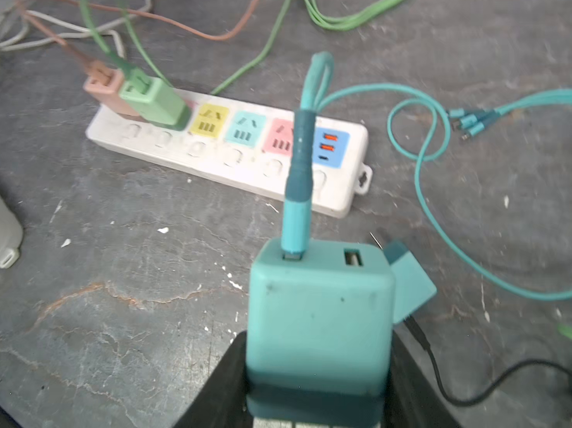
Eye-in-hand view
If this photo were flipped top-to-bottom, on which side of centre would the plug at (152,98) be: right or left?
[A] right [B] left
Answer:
[B] left
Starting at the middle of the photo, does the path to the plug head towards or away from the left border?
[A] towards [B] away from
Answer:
[A] towards
